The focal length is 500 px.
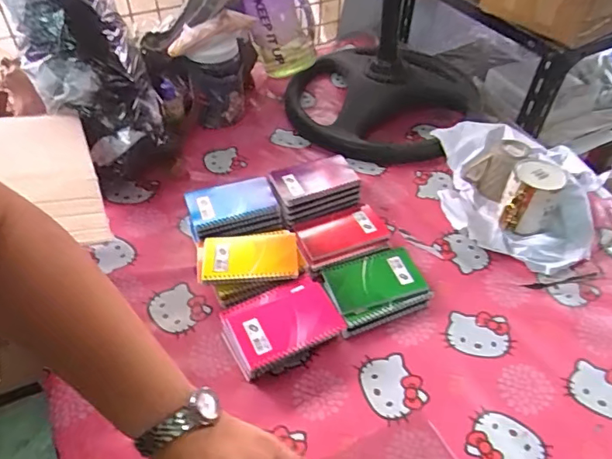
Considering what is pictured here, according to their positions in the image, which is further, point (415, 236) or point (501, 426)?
point (415, 236)

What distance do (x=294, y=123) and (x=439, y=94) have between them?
299 mm

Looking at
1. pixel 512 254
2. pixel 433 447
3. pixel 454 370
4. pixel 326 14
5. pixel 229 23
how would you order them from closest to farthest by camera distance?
pixel 433 447
pixel 454 370
pixel 512 254
pixel 229 23
pixel 326 14

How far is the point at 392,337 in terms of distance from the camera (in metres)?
0.66

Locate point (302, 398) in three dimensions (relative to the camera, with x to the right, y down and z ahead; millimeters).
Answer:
(-4, 205, 602)

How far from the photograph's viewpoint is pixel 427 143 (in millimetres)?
930

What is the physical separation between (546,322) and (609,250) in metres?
0.19

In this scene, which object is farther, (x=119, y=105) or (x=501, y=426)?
(x=119, y=105)

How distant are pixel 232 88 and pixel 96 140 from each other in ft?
0.91

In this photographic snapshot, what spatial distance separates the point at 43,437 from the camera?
1285 millimetres

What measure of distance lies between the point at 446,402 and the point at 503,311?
16.5cm

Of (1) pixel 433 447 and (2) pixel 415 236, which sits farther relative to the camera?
(2) pixel 415 236

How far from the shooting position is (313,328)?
0.62m

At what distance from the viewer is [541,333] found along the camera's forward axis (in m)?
0.66

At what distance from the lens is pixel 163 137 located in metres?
0.85

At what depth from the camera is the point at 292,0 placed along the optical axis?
105.7 cm

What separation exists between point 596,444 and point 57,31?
2.943 ft

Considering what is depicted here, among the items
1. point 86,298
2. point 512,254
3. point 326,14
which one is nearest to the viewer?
point 86,298

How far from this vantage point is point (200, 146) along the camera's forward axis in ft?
3.10

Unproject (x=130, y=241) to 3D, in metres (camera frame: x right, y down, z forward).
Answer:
(-0.276, 0.019, 0.788)

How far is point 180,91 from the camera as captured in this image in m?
0.99

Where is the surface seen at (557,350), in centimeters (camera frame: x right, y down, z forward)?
(32.6, 15.6, 64.1)

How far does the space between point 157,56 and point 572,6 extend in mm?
740
